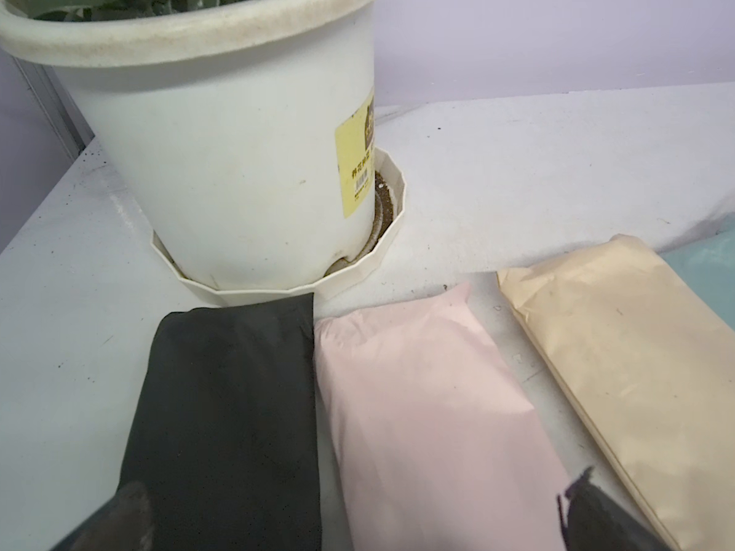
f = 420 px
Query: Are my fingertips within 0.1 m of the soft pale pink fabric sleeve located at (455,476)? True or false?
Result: true
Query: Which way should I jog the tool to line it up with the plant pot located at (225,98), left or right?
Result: left
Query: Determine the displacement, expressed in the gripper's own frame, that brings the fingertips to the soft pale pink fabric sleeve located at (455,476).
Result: right: 0.033 m, then down: 0.045 m, then forward: 0.043 m
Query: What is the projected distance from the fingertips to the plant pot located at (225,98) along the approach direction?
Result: roughly 0.090 m
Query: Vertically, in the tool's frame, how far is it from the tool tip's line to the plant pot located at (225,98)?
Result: up: 0.074 m
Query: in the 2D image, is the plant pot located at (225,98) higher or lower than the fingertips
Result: higher
